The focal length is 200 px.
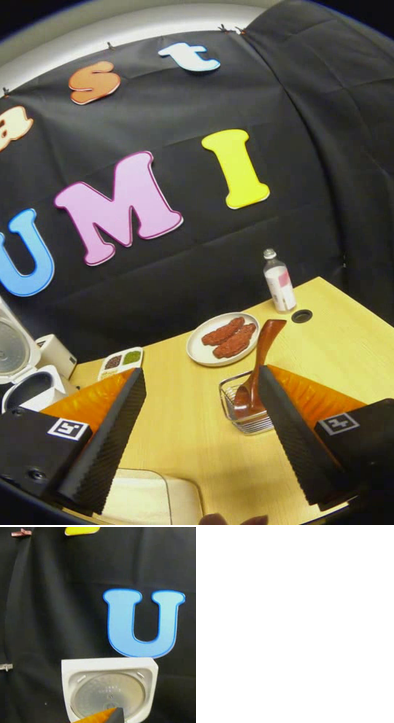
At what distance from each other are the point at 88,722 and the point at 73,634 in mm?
752

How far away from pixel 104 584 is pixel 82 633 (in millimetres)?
252

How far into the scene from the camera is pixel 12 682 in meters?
0.926

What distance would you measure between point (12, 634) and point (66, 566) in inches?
17.92

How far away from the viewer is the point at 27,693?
0.930 meters

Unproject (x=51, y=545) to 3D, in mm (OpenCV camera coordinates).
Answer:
(-261, -437, 915)

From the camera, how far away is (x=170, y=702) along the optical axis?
28.37 inches

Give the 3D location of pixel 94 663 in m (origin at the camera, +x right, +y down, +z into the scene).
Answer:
(-0.011, 0.094, 0.434)

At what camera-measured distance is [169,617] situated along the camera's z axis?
0.727 m

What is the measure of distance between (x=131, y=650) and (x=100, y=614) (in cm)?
21.1

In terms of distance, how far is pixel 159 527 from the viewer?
736 mm

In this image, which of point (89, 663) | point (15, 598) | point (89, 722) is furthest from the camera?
point (15, 598)

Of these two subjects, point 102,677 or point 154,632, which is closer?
point 102,677

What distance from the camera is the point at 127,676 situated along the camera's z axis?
0.465 metres

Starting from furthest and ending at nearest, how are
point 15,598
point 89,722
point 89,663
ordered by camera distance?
1. point 15,598
2. point 89,663
3. point 89,722

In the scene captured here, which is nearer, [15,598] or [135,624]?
[135,624]

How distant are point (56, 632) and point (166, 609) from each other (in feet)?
1.630

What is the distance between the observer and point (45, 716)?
3.034 feet

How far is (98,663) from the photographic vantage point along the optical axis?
17.09 inches

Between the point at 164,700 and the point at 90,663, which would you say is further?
the point at 164,700

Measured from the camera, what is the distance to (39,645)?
3.068ft

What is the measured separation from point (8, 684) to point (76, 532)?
901 millimetres

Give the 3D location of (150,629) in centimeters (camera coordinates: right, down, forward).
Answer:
(20.5, 2.1, 75.9)
